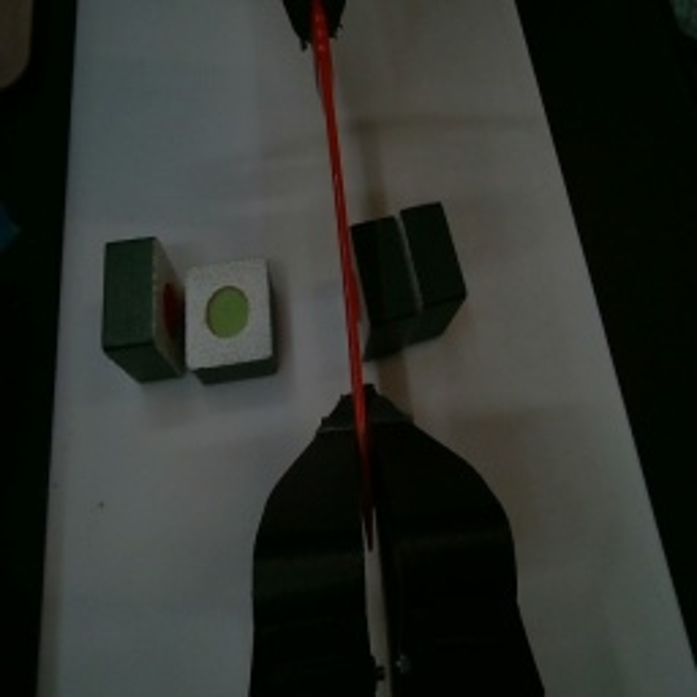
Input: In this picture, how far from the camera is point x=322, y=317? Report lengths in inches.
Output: I'd say 8.0 in.
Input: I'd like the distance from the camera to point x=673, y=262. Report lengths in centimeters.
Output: Looks like 21.7 cm.
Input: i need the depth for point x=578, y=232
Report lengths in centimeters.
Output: Its depth is about 21.9 cm.
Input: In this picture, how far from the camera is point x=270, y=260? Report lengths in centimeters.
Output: Maybe 21.0 cm.
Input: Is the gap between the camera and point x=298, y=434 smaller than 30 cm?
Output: yes
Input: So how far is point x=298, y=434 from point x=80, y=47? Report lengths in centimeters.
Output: That's roughly 20.5 cm.
